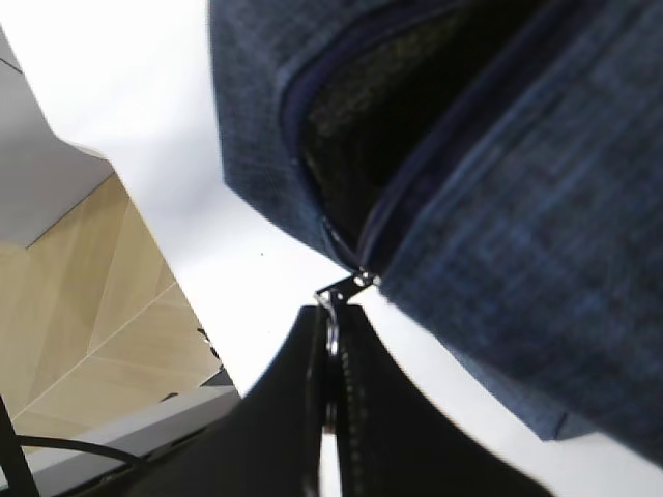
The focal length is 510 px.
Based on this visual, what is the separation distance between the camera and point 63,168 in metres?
1.253

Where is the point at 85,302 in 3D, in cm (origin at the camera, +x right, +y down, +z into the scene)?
(-66.1, 19.3, 136.2)

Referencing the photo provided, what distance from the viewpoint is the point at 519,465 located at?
0.670ft

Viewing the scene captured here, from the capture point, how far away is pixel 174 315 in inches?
48.96

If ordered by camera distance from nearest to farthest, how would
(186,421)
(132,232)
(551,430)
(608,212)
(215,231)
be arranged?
(608,212) → (551,430) → (215,231) → (186,421) → (132,232)

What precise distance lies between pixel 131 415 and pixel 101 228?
2.324ft

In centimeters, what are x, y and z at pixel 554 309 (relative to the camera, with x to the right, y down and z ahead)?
(3.1, 1.1, 7.1)

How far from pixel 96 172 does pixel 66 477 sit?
883 millimetres

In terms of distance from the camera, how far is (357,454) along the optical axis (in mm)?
64

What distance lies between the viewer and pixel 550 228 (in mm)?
67

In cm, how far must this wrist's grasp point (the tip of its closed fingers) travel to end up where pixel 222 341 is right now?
15.7

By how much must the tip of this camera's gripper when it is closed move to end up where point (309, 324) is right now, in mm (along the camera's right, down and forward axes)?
(-4, -6, -18)

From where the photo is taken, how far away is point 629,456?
193 millimetres

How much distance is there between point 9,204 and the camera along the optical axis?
129.7cm

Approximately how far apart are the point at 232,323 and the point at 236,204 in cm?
6.7

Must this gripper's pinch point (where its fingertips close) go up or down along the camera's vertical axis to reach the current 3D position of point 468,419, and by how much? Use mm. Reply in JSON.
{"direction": "down", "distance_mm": 54}

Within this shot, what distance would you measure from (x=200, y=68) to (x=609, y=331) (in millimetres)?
313

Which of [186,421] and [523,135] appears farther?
[186,421]

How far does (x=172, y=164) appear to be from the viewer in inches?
12.33

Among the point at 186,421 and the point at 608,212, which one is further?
the point at 186,421

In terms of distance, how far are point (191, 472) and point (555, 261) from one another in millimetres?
53

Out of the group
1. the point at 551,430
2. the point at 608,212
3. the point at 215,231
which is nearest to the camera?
the point at 608,212

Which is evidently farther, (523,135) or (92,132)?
(92,132)

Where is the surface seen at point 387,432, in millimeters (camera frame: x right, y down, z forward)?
(7, 27, 69)

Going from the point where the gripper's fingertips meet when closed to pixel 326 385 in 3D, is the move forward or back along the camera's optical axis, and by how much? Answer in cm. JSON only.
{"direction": "back", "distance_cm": 2.4}

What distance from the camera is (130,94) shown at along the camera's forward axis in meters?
0.346

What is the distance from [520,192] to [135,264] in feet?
4.533
